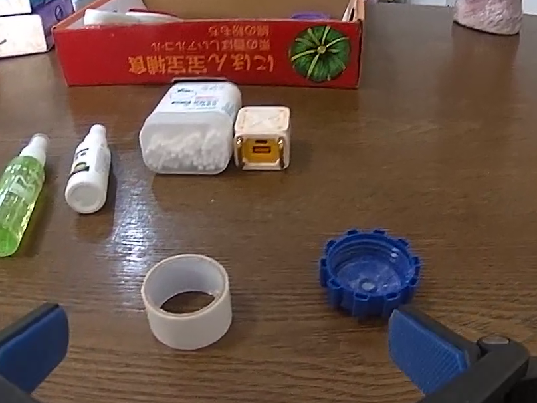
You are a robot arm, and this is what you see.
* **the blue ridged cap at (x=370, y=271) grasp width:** 53 millimetres
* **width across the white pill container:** 67 millimetres
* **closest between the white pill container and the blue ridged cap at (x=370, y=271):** the blue ridged cap
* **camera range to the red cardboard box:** 459 millimetres
